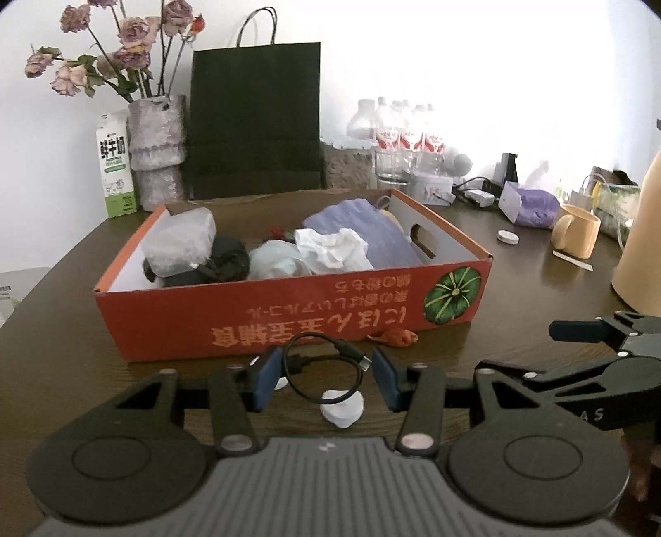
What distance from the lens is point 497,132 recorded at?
0.707 meters

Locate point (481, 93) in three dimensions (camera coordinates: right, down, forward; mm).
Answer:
(412, -490, 648)

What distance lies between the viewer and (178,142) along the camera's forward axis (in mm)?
525

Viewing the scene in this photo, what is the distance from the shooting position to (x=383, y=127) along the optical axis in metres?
0.636

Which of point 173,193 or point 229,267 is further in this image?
point 173,193

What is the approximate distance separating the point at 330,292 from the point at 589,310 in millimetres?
359

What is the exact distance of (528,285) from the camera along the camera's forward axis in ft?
1.158

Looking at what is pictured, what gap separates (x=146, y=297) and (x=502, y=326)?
1.058ft

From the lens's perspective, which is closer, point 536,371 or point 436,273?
point 536,371

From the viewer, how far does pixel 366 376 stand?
0.226 m

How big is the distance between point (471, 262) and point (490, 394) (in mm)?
186

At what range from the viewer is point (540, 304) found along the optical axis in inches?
12.36

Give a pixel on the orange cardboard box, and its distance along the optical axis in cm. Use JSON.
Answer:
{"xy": [289, 306], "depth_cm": 21.9}

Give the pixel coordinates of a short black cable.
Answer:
(314, 399)

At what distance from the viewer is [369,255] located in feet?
1.009

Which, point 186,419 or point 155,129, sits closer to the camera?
point 186,419

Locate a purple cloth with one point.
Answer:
(364, 231)

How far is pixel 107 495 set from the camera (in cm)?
3.4

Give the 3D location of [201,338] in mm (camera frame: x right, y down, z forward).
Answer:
(-96, 47, 218)

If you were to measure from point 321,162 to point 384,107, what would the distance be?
0.211 meters
